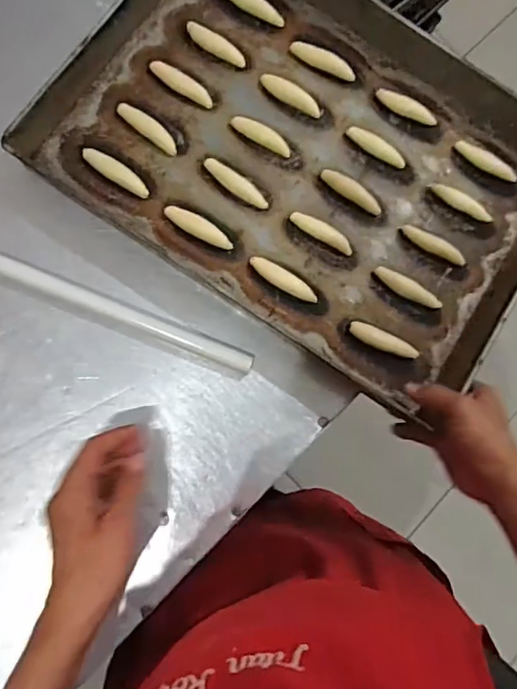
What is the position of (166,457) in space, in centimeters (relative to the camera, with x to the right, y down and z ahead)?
(-9.1, 11.2, 57.3)

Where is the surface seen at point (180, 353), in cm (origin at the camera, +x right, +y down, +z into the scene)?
(-8.0, 0.9, 58.9)

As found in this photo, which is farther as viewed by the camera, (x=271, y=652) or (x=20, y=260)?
(x=20, y=260)

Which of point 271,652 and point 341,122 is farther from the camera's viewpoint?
point 341,122

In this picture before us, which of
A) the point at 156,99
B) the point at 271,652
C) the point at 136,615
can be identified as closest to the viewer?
the point at 271,652

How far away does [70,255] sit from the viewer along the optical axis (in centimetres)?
58.4

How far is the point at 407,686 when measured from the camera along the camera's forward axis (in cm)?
29.4

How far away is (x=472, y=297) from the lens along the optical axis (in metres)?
0.621

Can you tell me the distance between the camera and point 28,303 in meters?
0.574

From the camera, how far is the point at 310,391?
601 mm

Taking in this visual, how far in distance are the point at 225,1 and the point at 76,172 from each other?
26.5cm

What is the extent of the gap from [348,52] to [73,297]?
41.5 cm

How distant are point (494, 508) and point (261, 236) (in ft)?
1.144

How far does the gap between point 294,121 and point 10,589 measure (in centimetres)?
55.1

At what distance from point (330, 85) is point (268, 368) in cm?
32.7

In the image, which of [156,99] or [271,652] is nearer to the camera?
[271,652]

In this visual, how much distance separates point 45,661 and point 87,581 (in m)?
0.055

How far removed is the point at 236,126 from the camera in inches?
24.04

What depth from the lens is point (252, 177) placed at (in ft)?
1.993

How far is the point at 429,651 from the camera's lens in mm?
334

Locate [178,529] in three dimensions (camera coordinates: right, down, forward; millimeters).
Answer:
(-77, 179, 564)

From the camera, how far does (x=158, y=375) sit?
0.584 m

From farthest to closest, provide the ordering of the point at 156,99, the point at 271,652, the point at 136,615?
the point at 156,99, the point at 136,615, the point at 271,652
